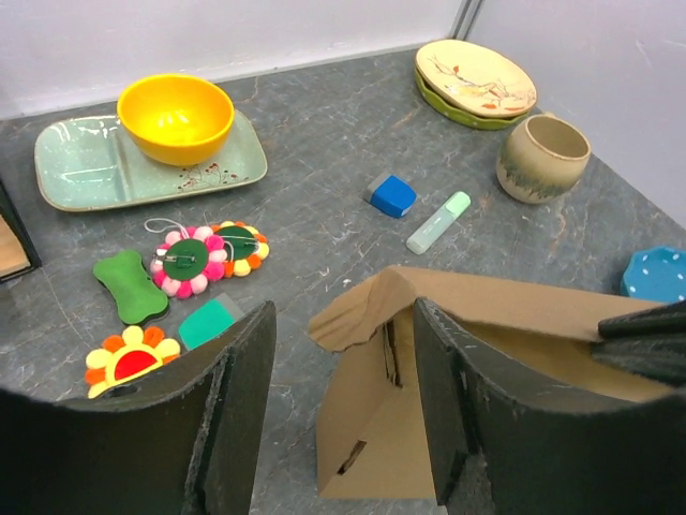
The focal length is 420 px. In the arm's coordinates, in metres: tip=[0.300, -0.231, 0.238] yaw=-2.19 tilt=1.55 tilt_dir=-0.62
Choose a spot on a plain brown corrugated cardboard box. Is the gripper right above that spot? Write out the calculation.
Plain brown corrugated cardboard box: pixel (372, 453)
Going straight down, the gripper lands at: (294, 461)
Gap right in the image ≈ 0.036 m
Gap up in the image ≈ -0.019 m
Image right, in the arm's axes = (cos(yaw), sin(yaw)) = (cos(-2.19), sin(-2.19)) = (-0.580, -0.814)
Image up, in the arm's axes = (-sin(yaw), cos(yaw)) = (0.814, -0.580)
Move = gap right × image right + gap up × image up = 0.036 × (-0.580, -0.814) + (-0.019) × (0.814, -0.580) = (-0.036, -0.018) m
Goal = tip + move = (0.300, -0.231) + (-0.036, -0.018) = (0.264, -0.249) m
Distance to move = √((-0.036)² + (-0.018)²) = 0.040 m
Lined up (within 0.02 m)? 0.040 ≥ 0.02, so no
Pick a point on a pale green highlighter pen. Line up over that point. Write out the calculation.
Pale green highlighter pen: pixel (422, 238)
Going straight down, the gripper lands at: (294, 461)
Gap right in the image ≈ 0.121 m
Gap up in the image ≈ 0.230 m
Image right, in the arm's axes = (cos(yaw), sin(yaw)) = (cos(-2.19), sin(-2.19)) = (-0.580, -0.814)
Image up, in the arm's axes = (-sin(yaw), cos(yaw)) = (0.814, -0.580)
Move = gap right × image right + gap up × image up = 0.121 × (-0.580, -0.814) + 0.230 × (0.814, -0.580) = (0.117, -0.232) m
Goal = tip + move = (0.300, -0.231) + (0.117, -0.232) = (0.417, -0.463) m
Distance to move = √(0.117² + (-0.232)²) = 0.260 m
Lined up before moving (within 0.02 m)? 0.260 ≥ 0.02, so no
